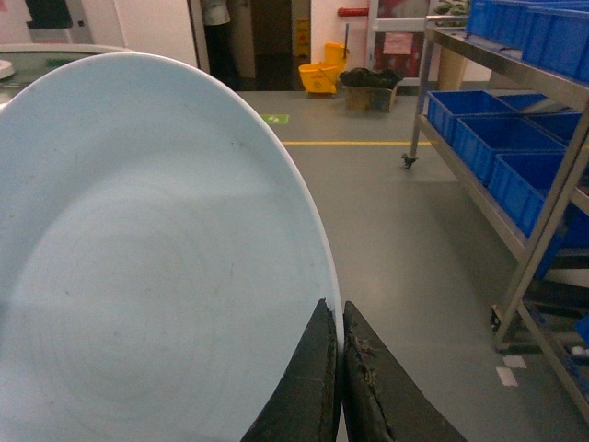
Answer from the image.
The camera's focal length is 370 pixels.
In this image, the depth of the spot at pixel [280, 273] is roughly 10.6 centimetres.
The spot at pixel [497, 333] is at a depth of 132.9 centimetres.
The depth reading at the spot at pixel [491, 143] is 190.0 centimetres.
